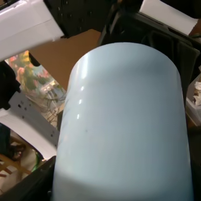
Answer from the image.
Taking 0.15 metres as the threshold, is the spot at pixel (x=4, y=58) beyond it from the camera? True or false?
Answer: true
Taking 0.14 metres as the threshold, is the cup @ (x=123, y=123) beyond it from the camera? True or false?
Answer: false
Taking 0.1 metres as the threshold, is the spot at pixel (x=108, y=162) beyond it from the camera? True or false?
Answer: false
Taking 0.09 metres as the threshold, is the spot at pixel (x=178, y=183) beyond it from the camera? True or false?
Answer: false
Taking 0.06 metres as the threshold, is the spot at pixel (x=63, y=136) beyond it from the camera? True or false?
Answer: true
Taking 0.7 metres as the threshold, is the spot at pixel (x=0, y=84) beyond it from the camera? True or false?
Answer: false
